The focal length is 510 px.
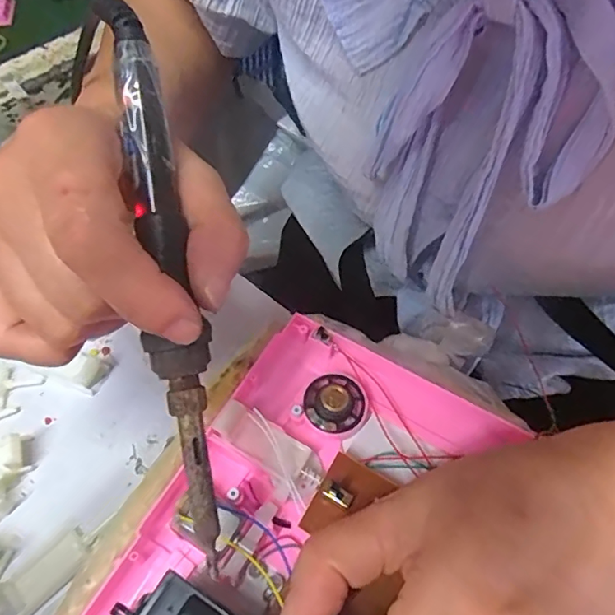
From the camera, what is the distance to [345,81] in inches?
9.96

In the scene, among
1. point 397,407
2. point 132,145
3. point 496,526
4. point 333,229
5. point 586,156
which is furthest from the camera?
point 333,229

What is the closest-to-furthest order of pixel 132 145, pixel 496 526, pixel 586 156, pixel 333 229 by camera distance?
pixel 496 526
pixel 132 145
pixel 586 156
pixel 333 229

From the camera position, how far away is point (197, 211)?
17.4cm

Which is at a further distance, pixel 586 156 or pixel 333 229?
pixel 333 229

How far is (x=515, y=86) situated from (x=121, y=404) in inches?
9.41

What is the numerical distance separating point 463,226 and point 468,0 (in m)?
0.09

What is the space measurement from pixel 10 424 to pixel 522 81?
28.8 cm

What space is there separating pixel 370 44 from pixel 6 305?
190mm

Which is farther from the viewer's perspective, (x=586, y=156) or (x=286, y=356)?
(x=286, y=356)

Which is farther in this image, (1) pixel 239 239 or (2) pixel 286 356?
(2) pixel 286 356

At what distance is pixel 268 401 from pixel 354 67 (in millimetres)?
166

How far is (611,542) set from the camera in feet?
0.52

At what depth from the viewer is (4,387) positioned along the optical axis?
0.27 m

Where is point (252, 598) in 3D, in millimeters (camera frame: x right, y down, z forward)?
(-22, 113, 200)

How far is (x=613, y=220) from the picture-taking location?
216mm

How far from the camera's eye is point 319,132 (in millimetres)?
276

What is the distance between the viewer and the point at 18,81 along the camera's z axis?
0.40 m

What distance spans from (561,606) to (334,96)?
0.774 ft

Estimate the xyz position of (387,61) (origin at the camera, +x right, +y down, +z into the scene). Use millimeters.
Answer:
(37, -115, 235)

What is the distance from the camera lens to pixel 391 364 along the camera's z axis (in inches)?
9.76

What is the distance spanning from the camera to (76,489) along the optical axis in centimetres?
25.1

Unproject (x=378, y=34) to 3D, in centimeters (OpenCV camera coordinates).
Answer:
(3.2, -12.5, 23.0)
